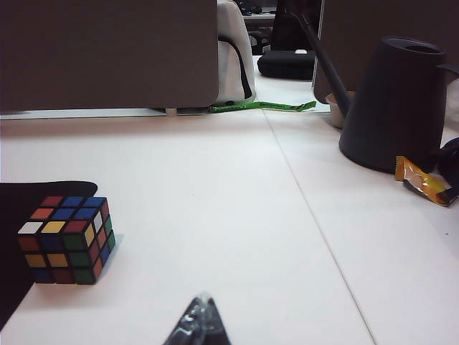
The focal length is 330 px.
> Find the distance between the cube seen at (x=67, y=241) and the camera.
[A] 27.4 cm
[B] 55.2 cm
[A]
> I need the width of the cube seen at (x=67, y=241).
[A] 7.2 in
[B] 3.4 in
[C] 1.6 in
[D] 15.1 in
[B]
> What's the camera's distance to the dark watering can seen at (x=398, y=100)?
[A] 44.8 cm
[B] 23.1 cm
[A]
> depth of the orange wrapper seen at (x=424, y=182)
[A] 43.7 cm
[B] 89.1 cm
[A]
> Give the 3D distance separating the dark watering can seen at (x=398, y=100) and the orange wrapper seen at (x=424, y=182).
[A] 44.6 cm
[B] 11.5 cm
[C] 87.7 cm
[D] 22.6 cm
[B]
